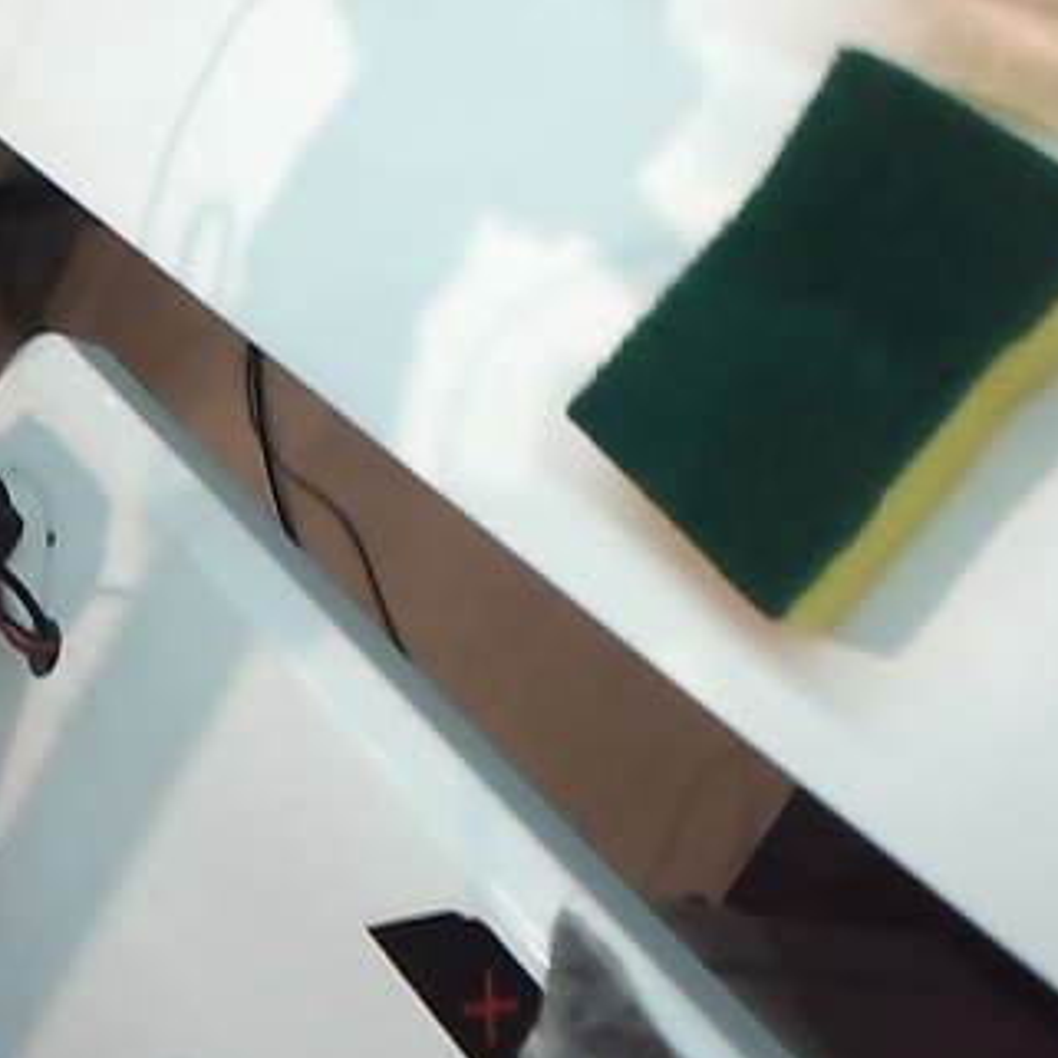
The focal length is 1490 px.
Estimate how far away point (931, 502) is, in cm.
30.2
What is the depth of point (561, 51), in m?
0.406
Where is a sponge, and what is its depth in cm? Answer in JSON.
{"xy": [911, 265], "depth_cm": 29.5}
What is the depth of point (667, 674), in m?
0.342
